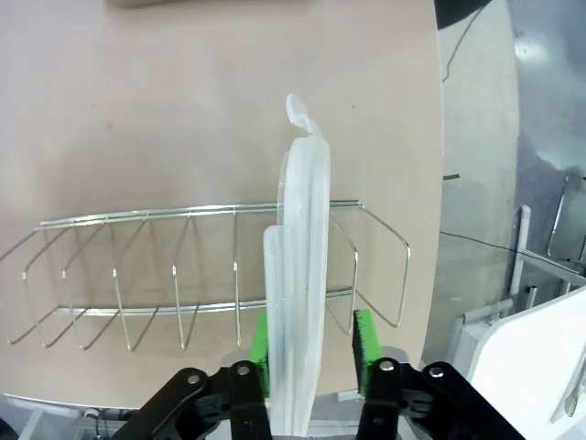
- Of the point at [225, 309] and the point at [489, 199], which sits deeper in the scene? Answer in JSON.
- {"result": "point at [489, 199]"}
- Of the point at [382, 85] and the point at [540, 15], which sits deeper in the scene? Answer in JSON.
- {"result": "point at [540, 15]"}
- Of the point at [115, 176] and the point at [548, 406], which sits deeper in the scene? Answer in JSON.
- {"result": "point at [548, 406]"}
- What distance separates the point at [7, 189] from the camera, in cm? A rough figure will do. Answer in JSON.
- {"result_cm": 23}
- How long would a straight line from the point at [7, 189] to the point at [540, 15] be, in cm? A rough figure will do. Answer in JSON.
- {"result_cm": 220}
